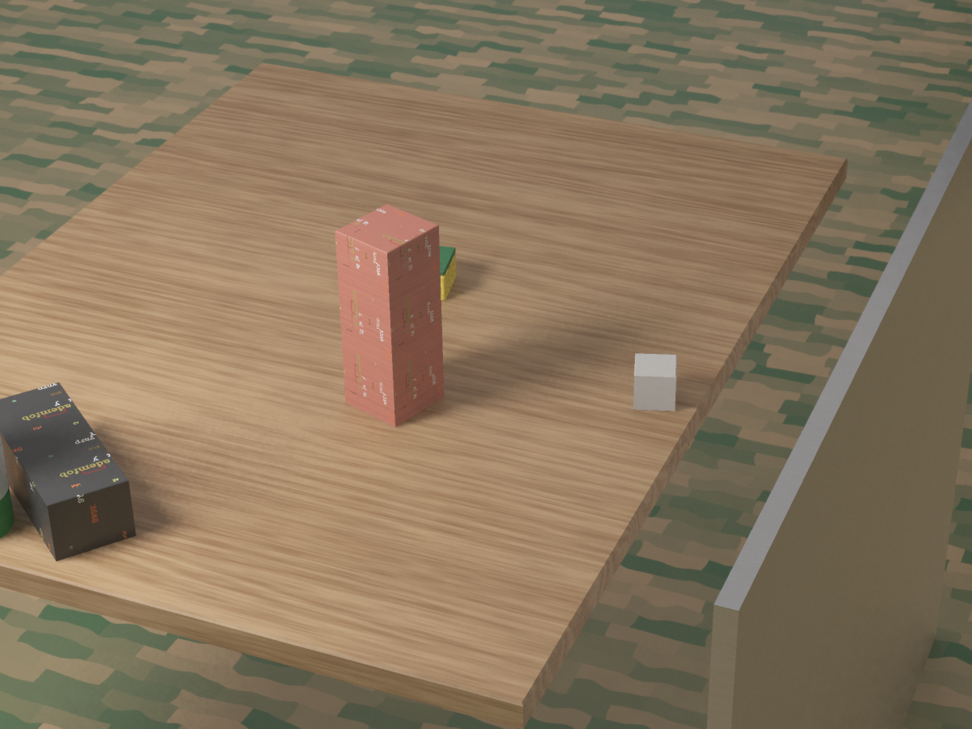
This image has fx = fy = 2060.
1. Camera-to-box seen at column 63, row 473 range? No need to be exact.
Estimated at 1.9 m.
2. Distance of the block seen at column 654, row 382 from the lens? No need to be exact.
I'd say 2.1 m.
3. What's the camera depth reading for the surface at column 27, row 425? No need to be exact.
Approximately 2.0 m.
4. Who's closer to the camera, the surface at column 0, row 593 or the surface at column 116, row 478?
The surface at column 116, row 478, by the look of it.
5. distance from camera to the surface at column 108, row 515? No need to be exact.
1.9 m.
6. Guess how far the surface at column 840, row 668 is from the lens. No need to be exact.
Roughly 2.1 m.
7. What's the depth to the surface at column 407, row 203? No need to be exact.
2.5 m, roughly.
8. How far is the surface at column 957, row 406 from me, looking through this camera? No need to be exact.
It's 2.6 m away.
